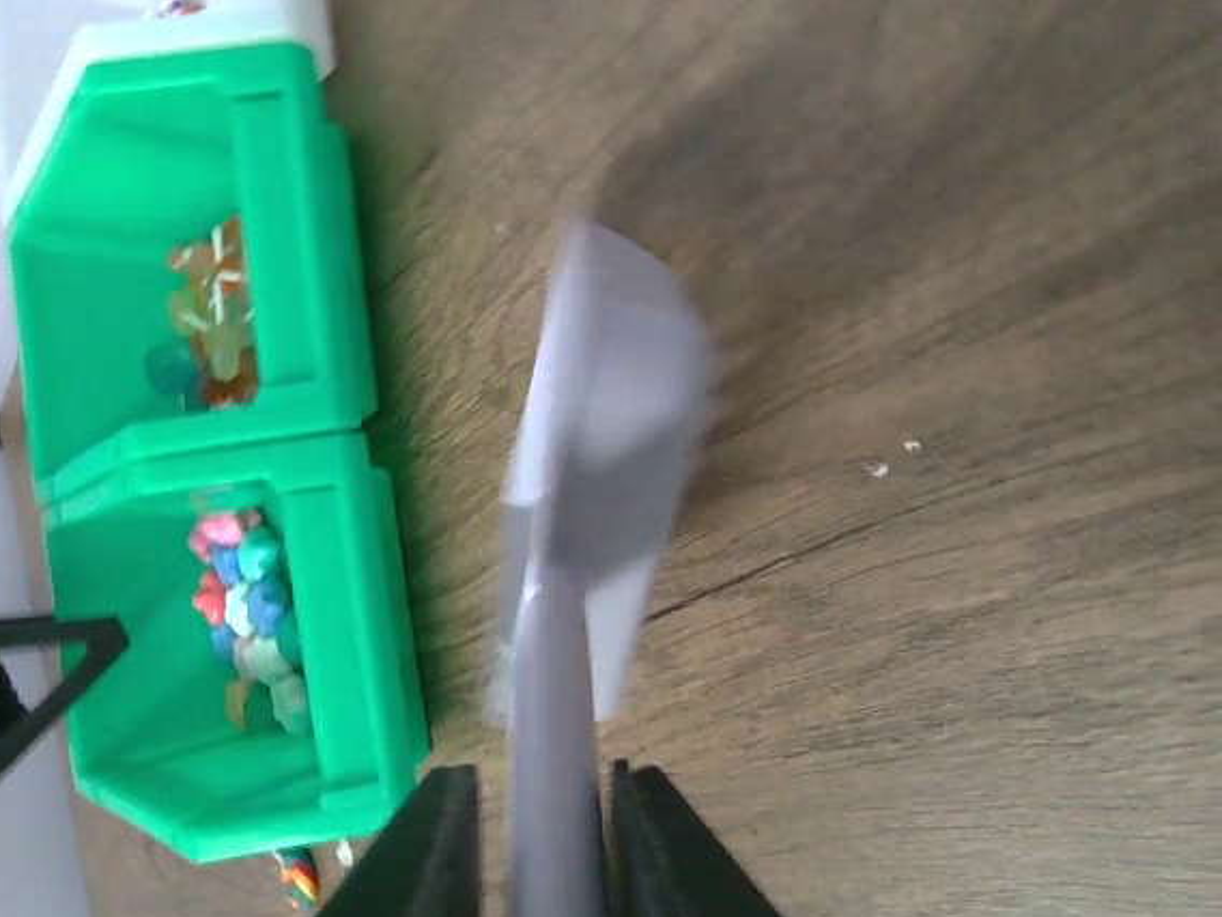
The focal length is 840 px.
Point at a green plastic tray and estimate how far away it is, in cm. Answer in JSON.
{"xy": [158, 752], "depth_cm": 35.8}
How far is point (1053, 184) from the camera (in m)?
0.14
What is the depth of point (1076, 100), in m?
0.13
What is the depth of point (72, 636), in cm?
32.6
